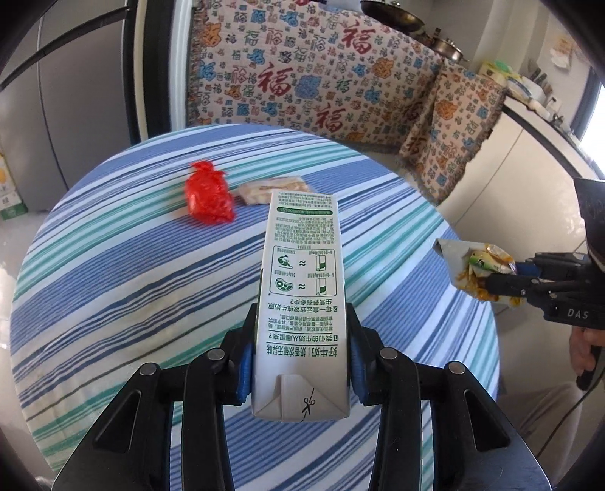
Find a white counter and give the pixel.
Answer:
[529, 159]

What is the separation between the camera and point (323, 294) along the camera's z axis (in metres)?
0.107

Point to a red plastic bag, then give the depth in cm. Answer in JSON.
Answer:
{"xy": [208, 193], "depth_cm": 22.5}

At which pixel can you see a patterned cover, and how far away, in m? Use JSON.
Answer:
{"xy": [321, 76], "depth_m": 0.633}

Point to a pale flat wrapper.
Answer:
(272, 187)

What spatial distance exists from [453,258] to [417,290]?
0.101 m

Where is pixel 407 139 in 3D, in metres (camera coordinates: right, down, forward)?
(0.471, -0.490, 0.855)

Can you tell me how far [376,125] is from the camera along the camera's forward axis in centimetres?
83.1

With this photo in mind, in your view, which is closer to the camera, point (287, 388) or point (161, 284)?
point (287, 388)

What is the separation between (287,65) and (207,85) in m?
0.265

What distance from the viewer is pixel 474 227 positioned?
737 mm

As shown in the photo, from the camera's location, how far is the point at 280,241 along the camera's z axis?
0.398ft

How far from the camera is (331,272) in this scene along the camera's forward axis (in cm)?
11.4

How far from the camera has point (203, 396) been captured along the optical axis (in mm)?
58

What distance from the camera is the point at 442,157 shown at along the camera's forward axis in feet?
2.489

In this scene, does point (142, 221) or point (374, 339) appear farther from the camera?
point (142, 221)

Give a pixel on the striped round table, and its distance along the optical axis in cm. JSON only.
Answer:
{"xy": [114, 272], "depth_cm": 16.5}

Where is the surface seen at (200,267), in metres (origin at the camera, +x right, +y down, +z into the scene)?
(-0.086, 0.013, 0.195)

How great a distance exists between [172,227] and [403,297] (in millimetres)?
244

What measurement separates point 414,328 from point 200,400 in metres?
0.209

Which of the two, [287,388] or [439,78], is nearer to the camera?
[287,388]

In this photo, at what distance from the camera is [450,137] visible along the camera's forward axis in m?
0.690
